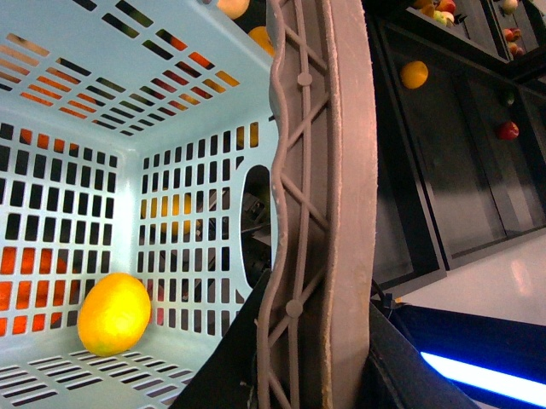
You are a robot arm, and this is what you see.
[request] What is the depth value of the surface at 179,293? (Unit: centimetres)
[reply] 31.9
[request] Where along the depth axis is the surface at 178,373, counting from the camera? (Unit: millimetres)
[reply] 272
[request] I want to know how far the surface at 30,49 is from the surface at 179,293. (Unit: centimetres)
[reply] 22.2
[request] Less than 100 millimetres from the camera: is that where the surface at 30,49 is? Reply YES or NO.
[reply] NO
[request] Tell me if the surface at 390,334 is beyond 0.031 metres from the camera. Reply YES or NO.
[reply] YES
